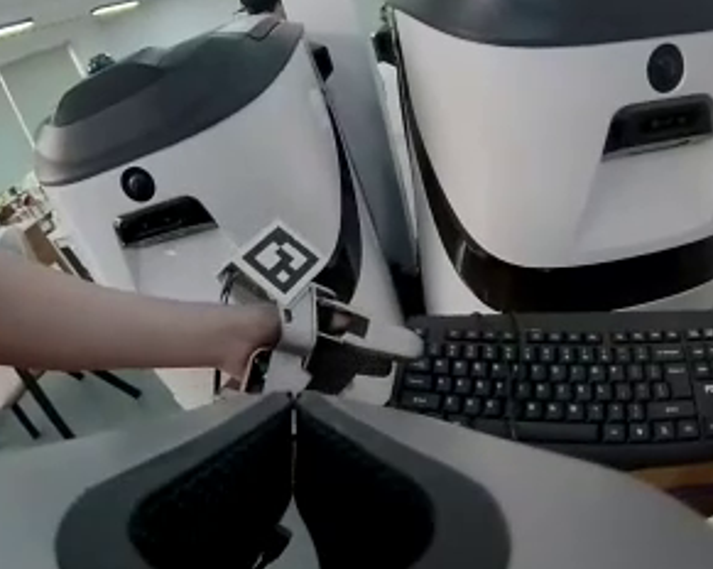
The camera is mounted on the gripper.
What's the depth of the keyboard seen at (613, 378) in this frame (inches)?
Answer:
Around 13.0 inches
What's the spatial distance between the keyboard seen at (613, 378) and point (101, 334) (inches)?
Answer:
Around 17.6 inches
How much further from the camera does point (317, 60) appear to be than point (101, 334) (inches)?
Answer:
Around 21.5 inches
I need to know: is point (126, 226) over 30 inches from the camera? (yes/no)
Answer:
No
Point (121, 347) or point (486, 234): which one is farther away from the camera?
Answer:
Point (486, 234)
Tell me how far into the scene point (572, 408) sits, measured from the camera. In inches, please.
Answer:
Around 12.9 inches
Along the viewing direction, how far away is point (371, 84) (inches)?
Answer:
Around 39.5 inches
